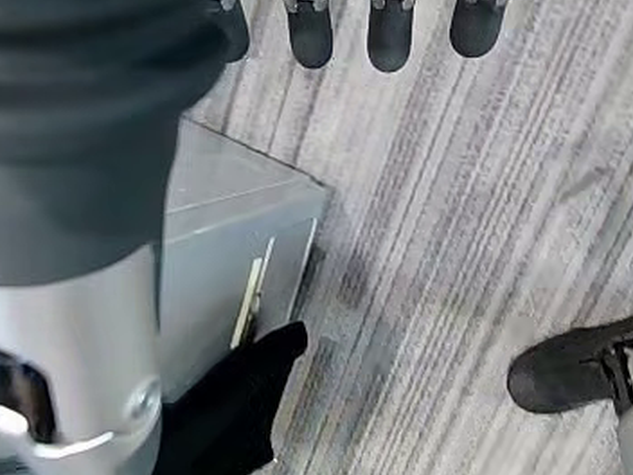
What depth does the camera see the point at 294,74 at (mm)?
About 588 mm from the camera.

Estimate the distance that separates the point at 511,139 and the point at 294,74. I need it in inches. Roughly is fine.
Close to 9 in.

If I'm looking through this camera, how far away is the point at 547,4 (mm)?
476 mm from the camera.

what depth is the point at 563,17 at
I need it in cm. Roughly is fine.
47 cm, roughly.

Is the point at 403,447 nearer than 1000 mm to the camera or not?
Yep

